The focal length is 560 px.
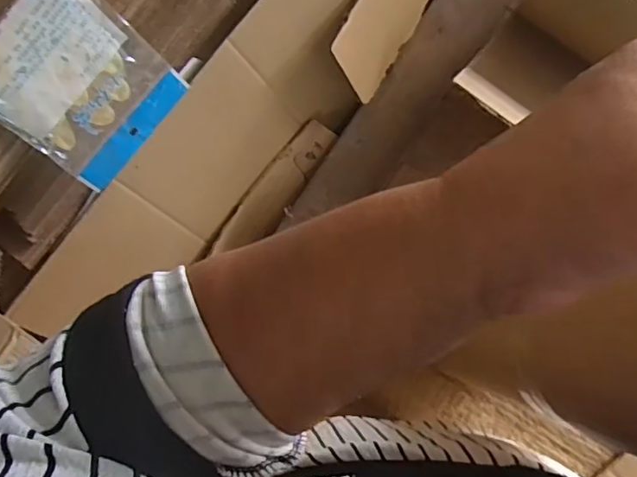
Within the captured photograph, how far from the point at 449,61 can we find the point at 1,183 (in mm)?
554

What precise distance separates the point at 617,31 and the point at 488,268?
2.112 ft

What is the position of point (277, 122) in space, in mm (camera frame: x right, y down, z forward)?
(-51, -143, 679)

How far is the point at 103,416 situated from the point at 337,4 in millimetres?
549

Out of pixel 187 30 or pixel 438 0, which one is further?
pixel 438 0

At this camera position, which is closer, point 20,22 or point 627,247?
point 627,247

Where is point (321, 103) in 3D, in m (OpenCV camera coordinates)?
(0.002, -0.168, 0.692)

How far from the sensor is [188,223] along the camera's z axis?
26.02 inches

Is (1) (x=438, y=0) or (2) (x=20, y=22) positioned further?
(1) (x=438, y=0)

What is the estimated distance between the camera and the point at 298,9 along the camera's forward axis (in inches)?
24.39

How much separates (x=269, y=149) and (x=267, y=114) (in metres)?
0.047

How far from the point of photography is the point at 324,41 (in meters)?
0.651

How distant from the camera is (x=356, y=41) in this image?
0.646 meters

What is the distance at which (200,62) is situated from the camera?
588 mm

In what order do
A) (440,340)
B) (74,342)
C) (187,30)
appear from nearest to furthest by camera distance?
(440,340) < (74,342) < (187,30)

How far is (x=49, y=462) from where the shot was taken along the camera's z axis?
19.8 centimetres

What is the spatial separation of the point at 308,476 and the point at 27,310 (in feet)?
1.119

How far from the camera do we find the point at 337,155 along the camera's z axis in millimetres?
703

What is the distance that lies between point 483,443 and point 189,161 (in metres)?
0.416

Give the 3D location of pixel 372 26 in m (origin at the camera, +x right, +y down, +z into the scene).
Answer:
(0.063, -0.251, 0.662)

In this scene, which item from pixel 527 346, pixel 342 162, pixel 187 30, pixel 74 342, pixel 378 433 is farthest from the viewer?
pixel 342 162

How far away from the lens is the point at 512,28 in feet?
2.359

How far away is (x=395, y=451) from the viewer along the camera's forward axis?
16.19 inches
